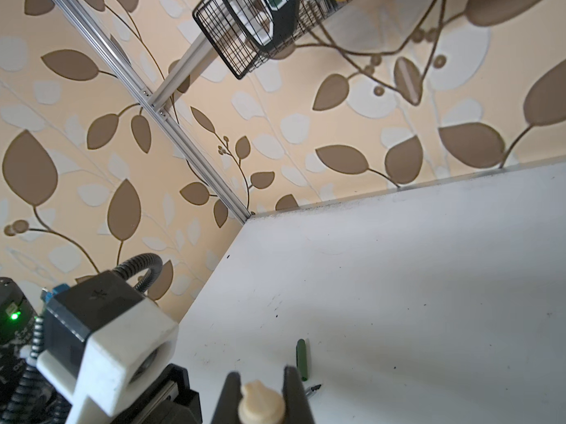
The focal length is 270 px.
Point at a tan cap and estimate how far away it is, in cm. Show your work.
Location: (261, 407)
Endpoints: (239, 403), (285, 411)
Size in the image = √((285 − 239)² + (411 − 403)²) = 47 px
Real size ≈ 1.3 cm
Distance = focal length × real size / size in the image = 270 × 1.3 / 47 = 7.5 cm
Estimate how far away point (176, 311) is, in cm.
80.6
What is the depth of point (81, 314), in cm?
10.7
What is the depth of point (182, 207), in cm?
83.8
